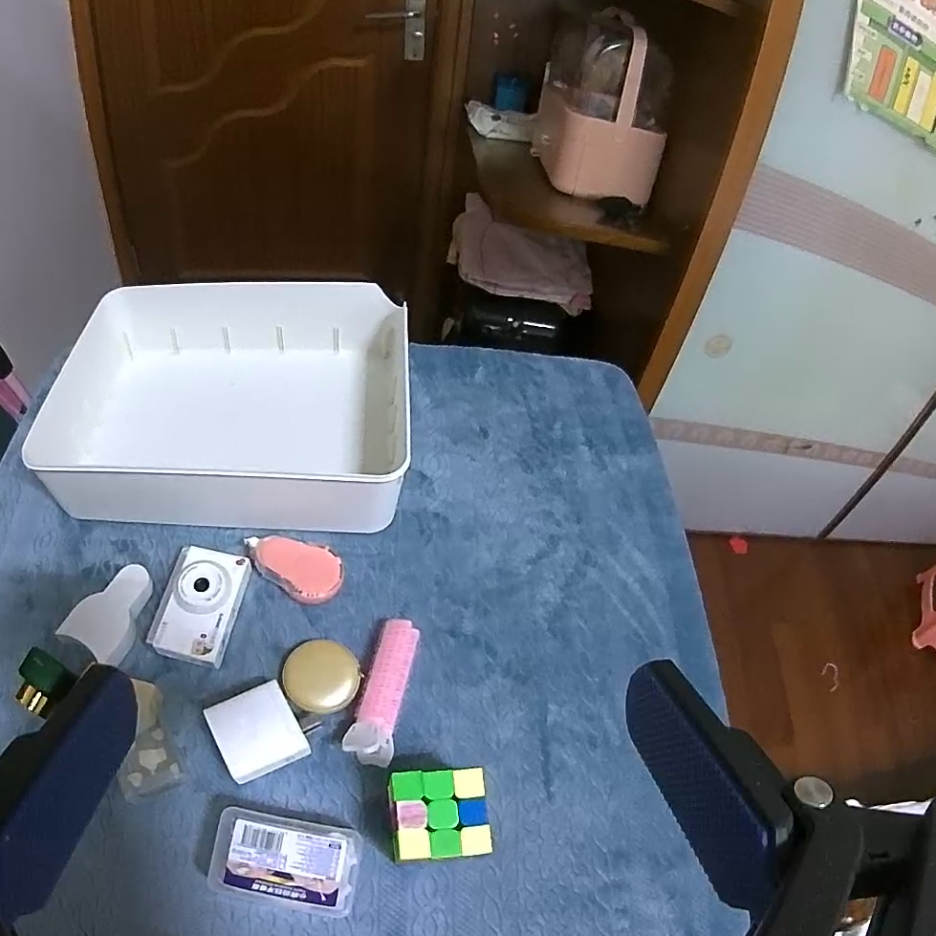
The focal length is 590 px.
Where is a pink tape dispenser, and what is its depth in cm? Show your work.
Pixel: (301, 571)
Edges: (253, 562), (342, 580)
Span in pixels = √((342 − 253)² + (580 − 562)²) = 91 px
Physical span ≈ 6.9 cm
Depth = focal length × physical span ÷ span in pixels = 590 × 6.9 ÷ 91 = 44.7 cm
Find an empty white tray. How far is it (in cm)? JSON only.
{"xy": [223, 492], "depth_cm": 42.7}
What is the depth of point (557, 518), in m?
0.495
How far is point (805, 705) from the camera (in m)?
1.032
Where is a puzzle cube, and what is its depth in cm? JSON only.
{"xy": [440, 815], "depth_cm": 30.3}
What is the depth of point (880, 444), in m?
0.991
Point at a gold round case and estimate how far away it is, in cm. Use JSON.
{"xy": [320, 676], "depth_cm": 39.0}
